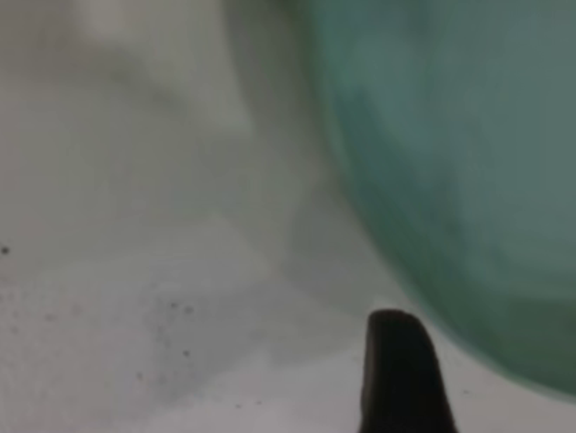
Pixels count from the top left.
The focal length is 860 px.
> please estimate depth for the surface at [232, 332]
180 mm from the camera.
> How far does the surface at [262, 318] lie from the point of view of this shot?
Somewhere near 182 mm.
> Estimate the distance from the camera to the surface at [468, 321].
That's 193 mm.
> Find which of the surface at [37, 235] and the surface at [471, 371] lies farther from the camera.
The surface at [471, 371] is further.
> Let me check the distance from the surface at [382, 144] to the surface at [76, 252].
It's about 64 mm.
